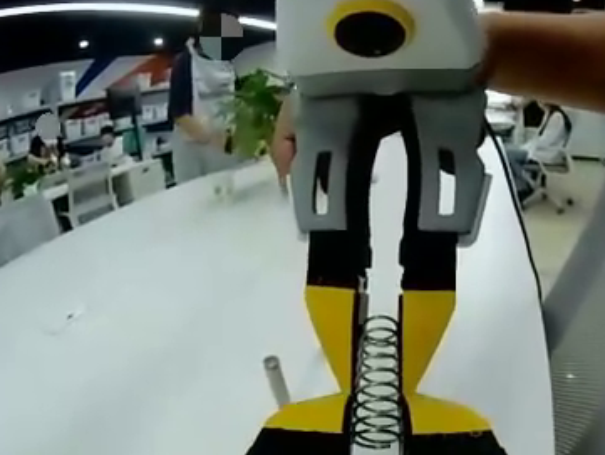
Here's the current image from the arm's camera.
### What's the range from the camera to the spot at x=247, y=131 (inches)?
34.1 in

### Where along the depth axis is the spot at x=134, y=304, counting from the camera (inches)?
17.8 in

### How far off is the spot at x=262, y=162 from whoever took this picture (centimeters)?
161.0 cm

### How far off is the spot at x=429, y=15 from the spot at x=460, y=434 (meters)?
0.123 m

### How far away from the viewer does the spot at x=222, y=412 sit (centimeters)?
25.6 cm

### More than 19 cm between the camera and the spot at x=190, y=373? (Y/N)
Y

